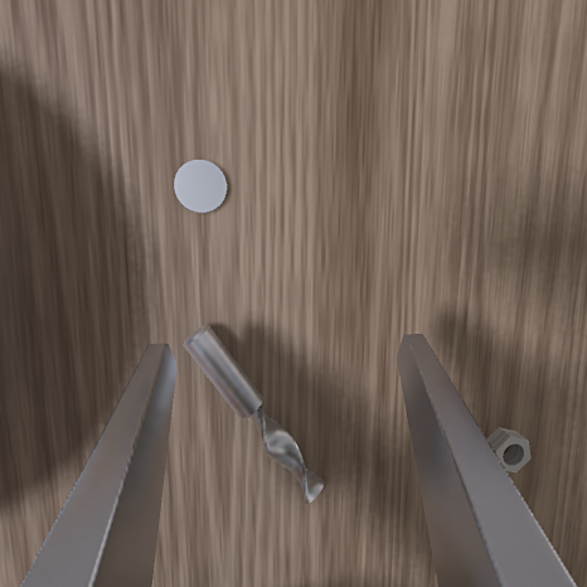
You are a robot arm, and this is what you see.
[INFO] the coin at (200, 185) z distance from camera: 148 mm.
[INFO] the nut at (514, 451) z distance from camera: 186 mm.
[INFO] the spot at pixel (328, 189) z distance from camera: 157 mm.
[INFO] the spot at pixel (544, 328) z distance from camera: 182 mm.
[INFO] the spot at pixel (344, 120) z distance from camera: 154 mm.
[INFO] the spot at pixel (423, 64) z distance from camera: 155 mm.
